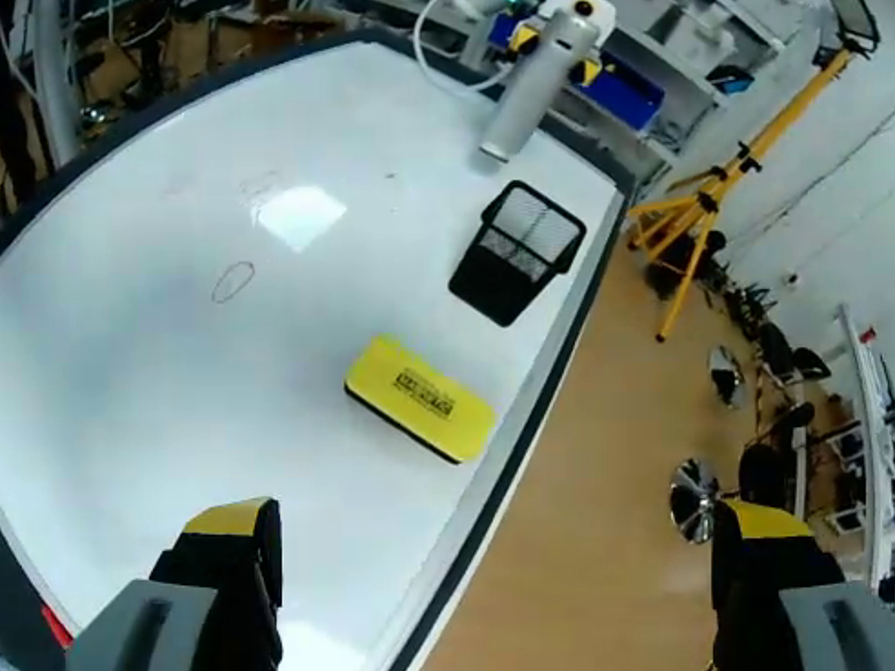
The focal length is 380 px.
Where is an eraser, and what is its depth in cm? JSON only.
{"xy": [421, 399], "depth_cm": 26.9}
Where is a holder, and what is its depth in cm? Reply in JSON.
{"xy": [519, 248], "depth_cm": 28.5}
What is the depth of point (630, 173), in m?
0.664
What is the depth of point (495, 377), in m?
0.333
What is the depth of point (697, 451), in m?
1.515
